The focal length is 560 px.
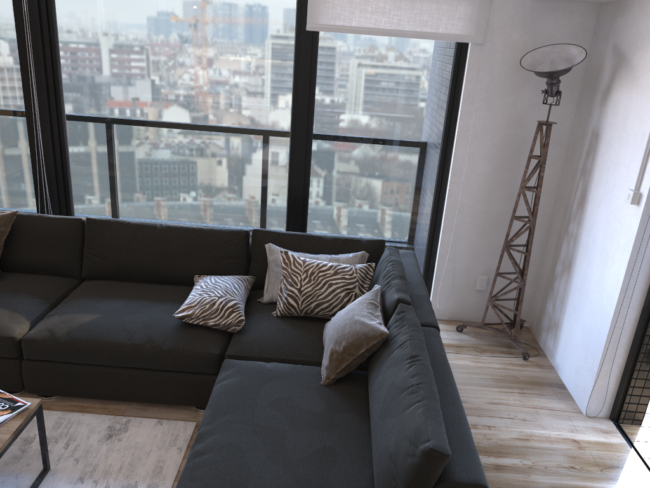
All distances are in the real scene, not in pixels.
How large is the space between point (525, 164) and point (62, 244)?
2815 millimetres

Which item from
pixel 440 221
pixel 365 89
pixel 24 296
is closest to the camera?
pixel 24 296

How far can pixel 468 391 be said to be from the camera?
3.10 meters

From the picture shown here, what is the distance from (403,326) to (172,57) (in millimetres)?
2227

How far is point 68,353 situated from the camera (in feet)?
8.73

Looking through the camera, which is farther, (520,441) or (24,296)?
(24,296)

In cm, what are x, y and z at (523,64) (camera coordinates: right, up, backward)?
(107, 101, -304)

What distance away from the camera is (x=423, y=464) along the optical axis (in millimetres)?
1632

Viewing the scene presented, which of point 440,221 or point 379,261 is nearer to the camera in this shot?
point 379,261

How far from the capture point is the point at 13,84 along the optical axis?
351 centimetres

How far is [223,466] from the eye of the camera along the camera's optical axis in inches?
75.6

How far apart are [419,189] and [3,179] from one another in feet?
9.01

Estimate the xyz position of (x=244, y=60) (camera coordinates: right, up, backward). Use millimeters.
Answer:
(-491, 1164, -3417)

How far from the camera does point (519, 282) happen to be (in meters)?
3.43

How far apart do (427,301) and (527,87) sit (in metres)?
1.51

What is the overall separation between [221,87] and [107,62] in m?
0.71

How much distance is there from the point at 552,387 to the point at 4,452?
2.71 metres

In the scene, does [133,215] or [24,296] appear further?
[133,215]

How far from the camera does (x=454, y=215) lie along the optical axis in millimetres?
3631

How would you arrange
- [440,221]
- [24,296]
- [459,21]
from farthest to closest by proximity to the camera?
[440,221], [459,21], [24,296]

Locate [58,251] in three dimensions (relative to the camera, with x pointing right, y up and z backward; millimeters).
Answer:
(-1535, 8, -3245)

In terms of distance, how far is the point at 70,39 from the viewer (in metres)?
3.40

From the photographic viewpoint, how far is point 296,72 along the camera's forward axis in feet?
11.2
